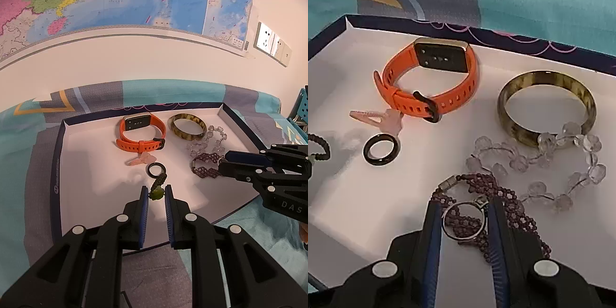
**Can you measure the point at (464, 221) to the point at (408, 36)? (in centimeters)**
~16.3 cm

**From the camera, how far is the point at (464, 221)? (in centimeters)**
~15.4 cm

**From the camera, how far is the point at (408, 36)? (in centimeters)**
~24.3 cm

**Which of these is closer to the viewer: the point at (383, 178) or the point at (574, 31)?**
the point at (383, 178)

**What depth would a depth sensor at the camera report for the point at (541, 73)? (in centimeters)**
~20.3 cm

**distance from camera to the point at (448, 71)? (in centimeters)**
~22.9 cm

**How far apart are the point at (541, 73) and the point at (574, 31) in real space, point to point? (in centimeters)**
~6.8 cm

